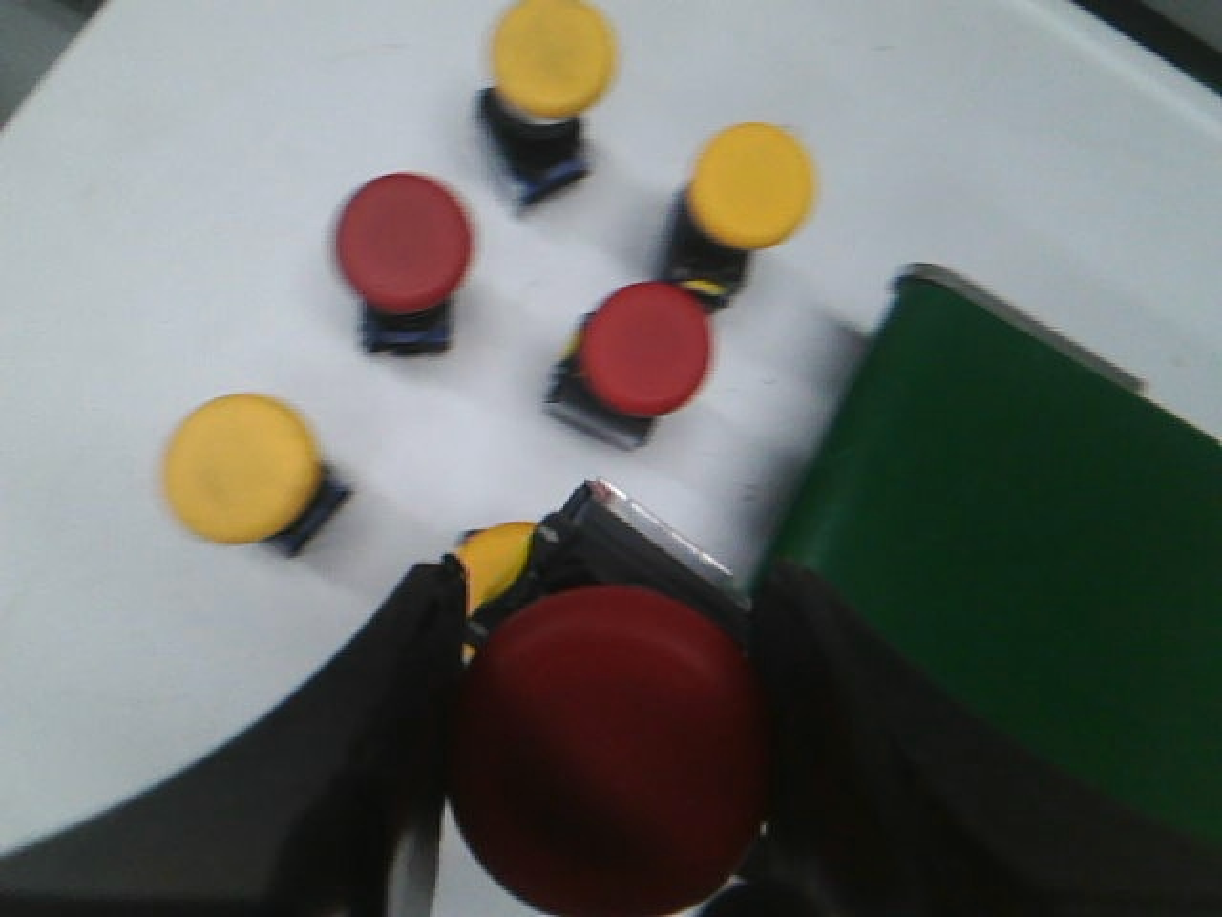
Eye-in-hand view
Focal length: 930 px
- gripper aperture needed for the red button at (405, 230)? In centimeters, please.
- 3.5 cm
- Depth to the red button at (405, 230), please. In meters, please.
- 0.254 m
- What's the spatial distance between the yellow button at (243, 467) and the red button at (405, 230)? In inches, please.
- 3.0 in
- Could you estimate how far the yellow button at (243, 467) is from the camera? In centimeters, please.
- 23.8 cm
